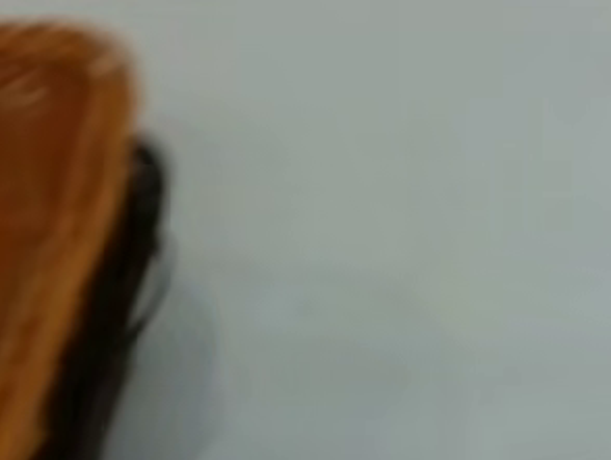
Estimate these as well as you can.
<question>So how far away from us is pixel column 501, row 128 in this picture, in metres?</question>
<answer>About 0.624 metres.</answer>
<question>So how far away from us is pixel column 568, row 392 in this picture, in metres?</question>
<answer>About 0.530 metres.</answer>
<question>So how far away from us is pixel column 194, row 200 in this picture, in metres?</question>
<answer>About 0.612 metres.</answer>
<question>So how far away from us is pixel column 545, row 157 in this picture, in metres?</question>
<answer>About 0.610 metres.</answer>
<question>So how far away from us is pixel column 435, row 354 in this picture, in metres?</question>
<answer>About 0.547 metres.</answer>
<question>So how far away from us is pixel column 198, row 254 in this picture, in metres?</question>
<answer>About 0.592 metres.</answer>
